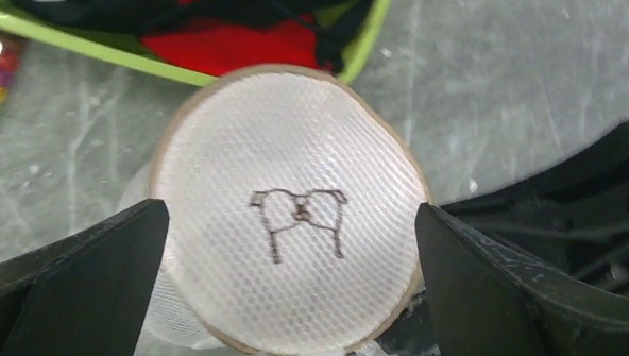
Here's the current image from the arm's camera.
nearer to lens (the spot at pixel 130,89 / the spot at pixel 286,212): the spot at pixel 286,212
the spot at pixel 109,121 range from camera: 0.353m
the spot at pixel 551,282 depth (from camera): 0.085m
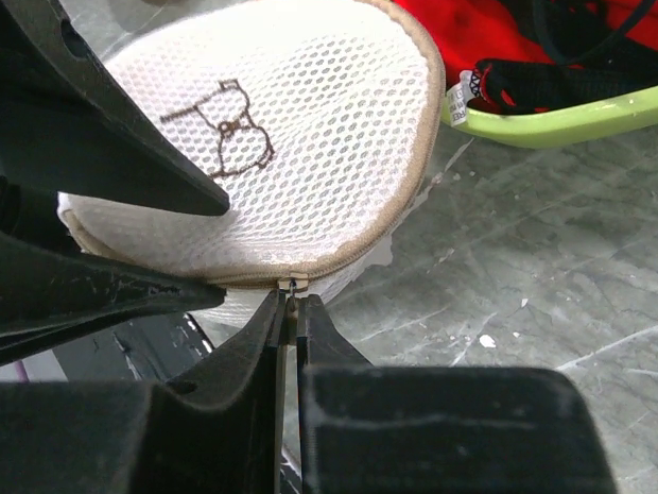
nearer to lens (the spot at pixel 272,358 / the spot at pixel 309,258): the spot at pixel 272,358
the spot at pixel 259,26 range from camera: 0.174m
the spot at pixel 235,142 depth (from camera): 0.164m
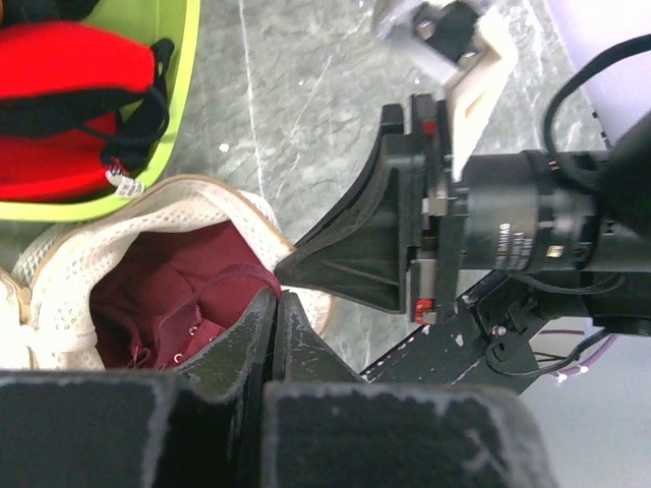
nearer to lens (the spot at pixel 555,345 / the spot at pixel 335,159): the spot at pixel 335,159
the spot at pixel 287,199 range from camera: 0.373m
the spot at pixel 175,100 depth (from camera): 0.259m
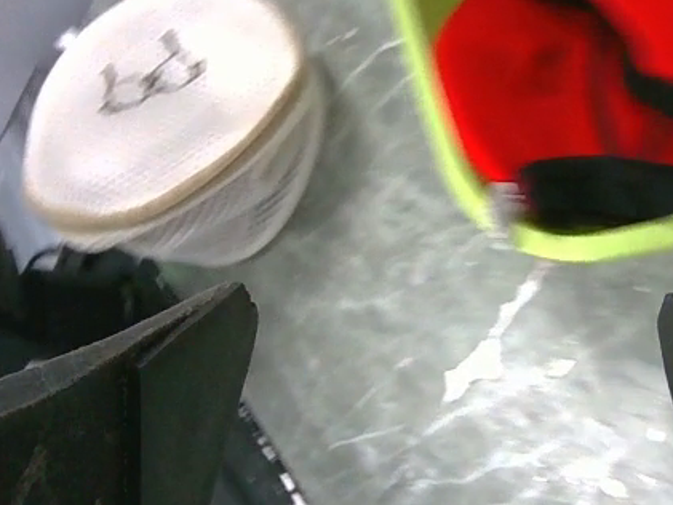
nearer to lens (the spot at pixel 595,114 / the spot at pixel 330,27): the spot at pixel 595,114
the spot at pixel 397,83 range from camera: 0.382m
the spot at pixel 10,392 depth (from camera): 0.102m
